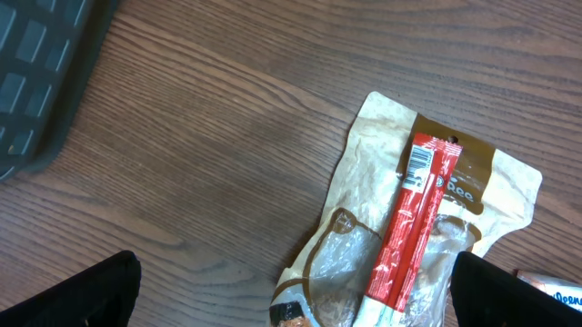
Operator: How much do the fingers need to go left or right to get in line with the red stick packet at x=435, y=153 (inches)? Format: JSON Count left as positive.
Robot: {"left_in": -4.1}
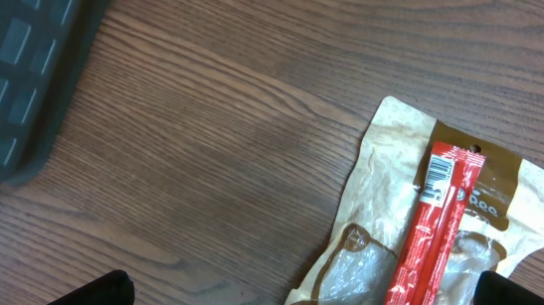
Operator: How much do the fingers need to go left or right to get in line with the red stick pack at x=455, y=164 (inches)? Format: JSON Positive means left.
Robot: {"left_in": -4.1}
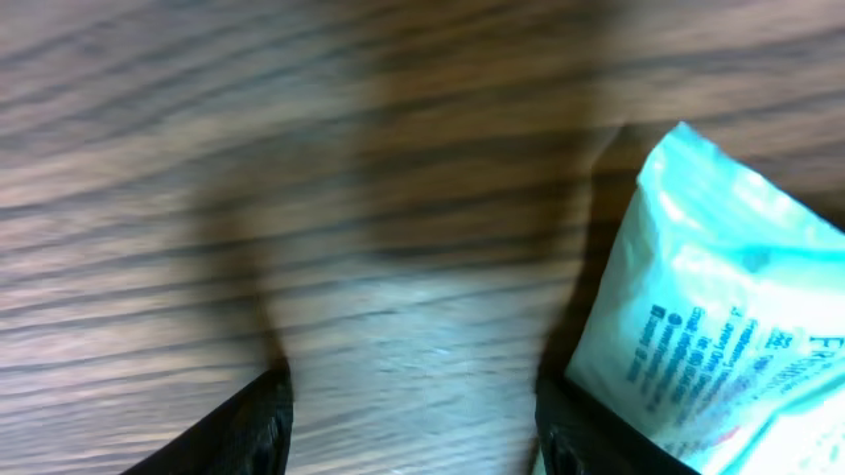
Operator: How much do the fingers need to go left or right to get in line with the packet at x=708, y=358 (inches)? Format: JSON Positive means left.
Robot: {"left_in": -2.1}
